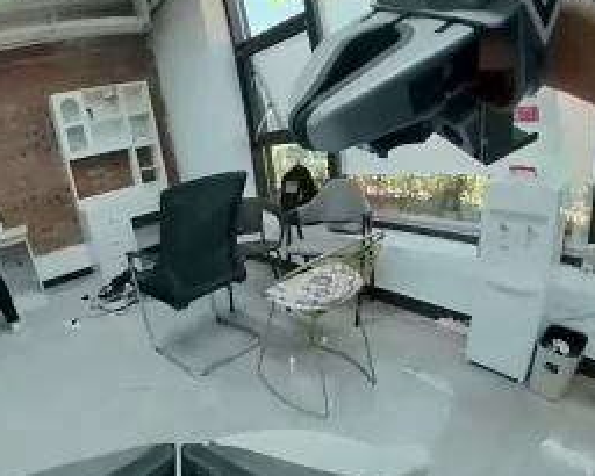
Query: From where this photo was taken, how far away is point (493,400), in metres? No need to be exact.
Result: 1.9m
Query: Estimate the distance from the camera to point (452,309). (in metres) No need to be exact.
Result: 2.6m
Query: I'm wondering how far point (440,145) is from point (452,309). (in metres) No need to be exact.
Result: 1.2m
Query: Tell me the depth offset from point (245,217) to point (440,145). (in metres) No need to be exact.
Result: -0.6m
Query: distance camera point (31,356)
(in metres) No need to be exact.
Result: 2.2m
